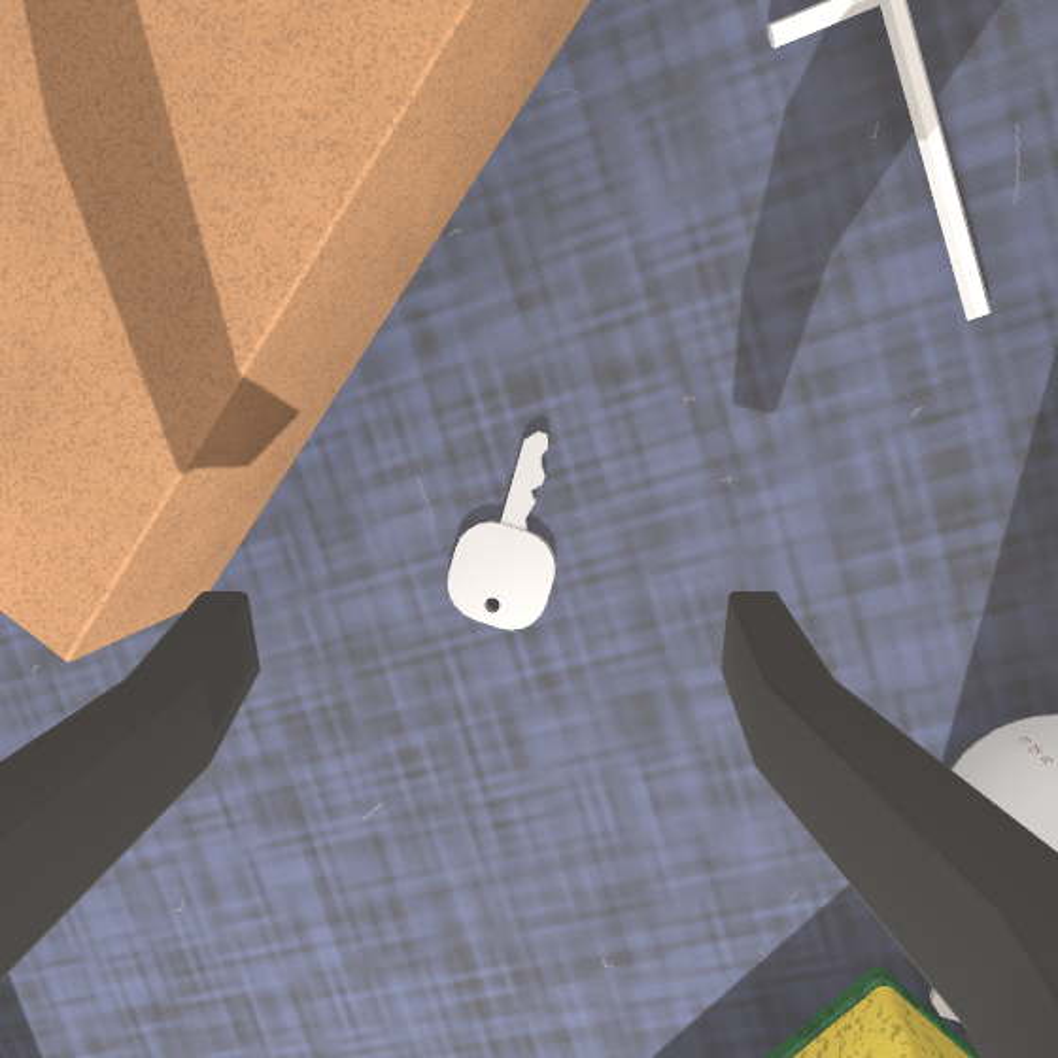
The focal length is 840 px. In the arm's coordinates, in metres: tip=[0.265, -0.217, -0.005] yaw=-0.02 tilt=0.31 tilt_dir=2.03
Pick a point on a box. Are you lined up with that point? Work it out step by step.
Box: at (210, 261)
Spot straight below the gripper: (525, 584)
Gap right in the image ≈ -0.051 m
Gap up in the image ≈ 0.073 m
Image right, in the arm's axes = (cos(yaw), sin(yaw)) = (cos(-0.02), sin(-0.02)) = (1.000, -0.020)
Image up, in the arm's axes = (-sin(yaw), cos(yaw)) = (0.020, 1.000)
Move = gap right × image right + gap up × image up = -0.051 × (1.000, -0.020) + 0.073 × (0.020, 1.000) = (-0.050, 0.074) m
Target = tip + move = (0.265, -0.217) + (-0.050, 0.074) = (0.215, -0.143) m
Length of the move = √((-0.050)² + 0.074²) = 0.089 m
Lined up (within 0.02 m)? 0.089 ≥ 0.02, so no
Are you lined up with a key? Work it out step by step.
Key: at (507, 554)
Spot straight below the gripper: (525, 584)
Gap right in the image ≈ -0.004 m
Gap up in the image ≈ 0.008 m
Image right, in the arm's axes = (cos(yaw), sin(yaw)) = (cos(-0.02), sin(-0.02)) = (1.000, -0.020)
Image up, in the arm's axes = (-sin(yaw), cos(yaw)) = (0.020, 1.000)
Move = gap right × image right + gap up × image up = -0.004 × (1.000, -0.020) + 0.008 × (0.020, 1.000) = (-0.004, 0.008) m
Target = tip + move = (0.265, -0.217) + (-0.004, 0.008) = (0.261, -0.209) m
Length of the move = √((-0.004)² + 0.008²) = 0.009 m
Lined up (within 0.02 m)? 0.009 < 0.02, so yes
